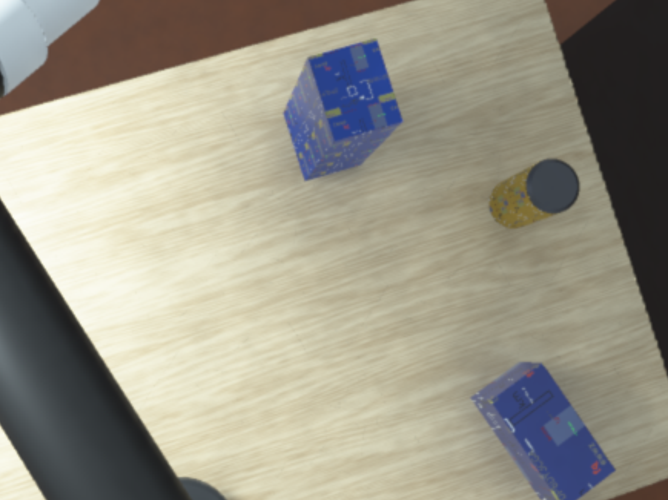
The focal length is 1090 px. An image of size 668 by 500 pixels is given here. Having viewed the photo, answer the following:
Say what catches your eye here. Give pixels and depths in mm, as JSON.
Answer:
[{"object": "can", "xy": [535, 194], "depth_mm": 1033}, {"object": "box", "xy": [341, 109], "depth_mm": 926}]

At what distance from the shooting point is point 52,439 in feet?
1.972

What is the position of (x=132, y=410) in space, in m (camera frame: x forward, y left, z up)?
(0.636, 0.118, -0.094)

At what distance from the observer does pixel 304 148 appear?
107.7 centimetres

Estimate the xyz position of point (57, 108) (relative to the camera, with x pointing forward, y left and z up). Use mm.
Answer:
(1110, 282, 145)

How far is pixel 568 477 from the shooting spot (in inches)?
42.22

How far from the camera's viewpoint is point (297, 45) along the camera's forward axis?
1152mm

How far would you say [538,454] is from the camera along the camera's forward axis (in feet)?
3.511

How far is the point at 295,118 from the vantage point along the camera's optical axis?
1078 millimetres

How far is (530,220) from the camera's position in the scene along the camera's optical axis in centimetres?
109.1

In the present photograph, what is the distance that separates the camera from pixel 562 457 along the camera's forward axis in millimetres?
1073

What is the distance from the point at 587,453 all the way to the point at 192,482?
391 millimetres
